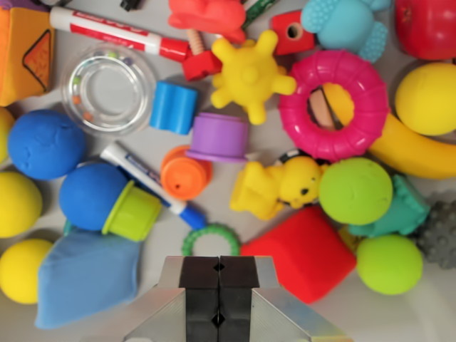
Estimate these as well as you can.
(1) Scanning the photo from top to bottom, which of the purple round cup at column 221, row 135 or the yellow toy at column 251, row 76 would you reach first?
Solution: The yellow toy
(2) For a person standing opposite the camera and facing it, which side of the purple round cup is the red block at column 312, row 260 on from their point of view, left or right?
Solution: Left
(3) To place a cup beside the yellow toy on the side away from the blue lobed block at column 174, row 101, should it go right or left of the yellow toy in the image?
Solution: Right
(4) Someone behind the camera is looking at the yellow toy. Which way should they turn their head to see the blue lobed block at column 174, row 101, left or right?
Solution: Left
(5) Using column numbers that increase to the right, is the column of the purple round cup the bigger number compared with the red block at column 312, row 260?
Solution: No
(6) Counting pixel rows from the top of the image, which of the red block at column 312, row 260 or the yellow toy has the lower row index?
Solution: The yellow toy
